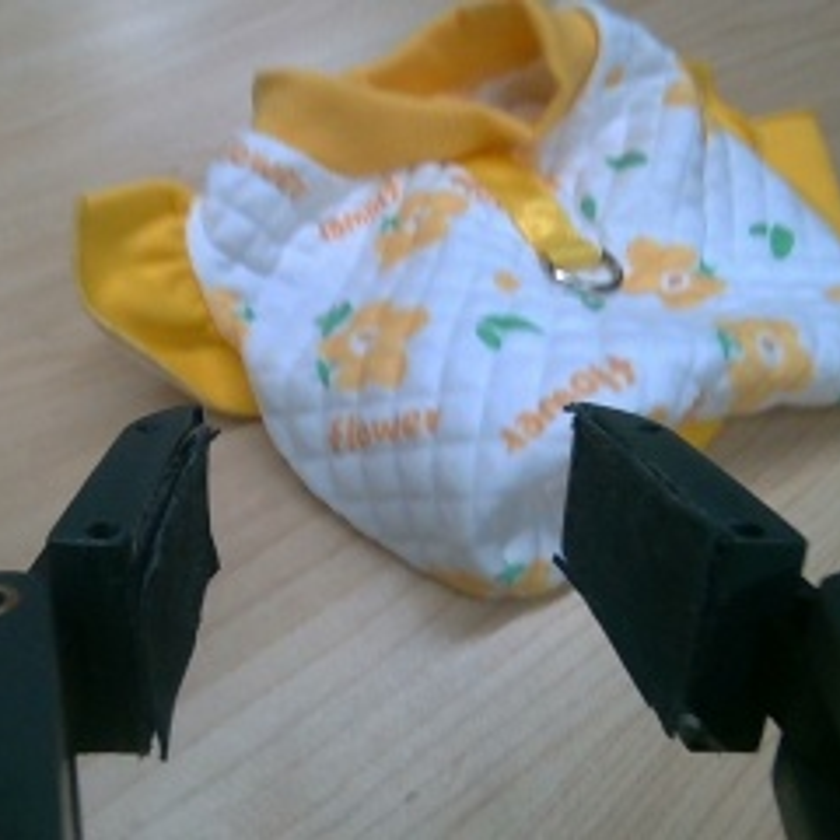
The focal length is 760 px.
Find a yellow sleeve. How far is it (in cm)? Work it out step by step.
Pixel: (138, 285)
Endpoints: (118, 189), (180, 386)
Span in the image = √((180 - 118)² + (386 - 189)²) = 207 px
Physical span ≈ 5.5 cm
Depth = focal length · physical span / span in the image = 760 · 5.5 / 207 = 20.2 cm
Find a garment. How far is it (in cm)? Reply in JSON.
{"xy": [334, 292], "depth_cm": 20.6}
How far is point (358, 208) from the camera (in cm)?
22.1
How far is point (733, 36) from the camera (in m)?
0.339
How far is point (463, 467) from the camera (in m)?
0.166
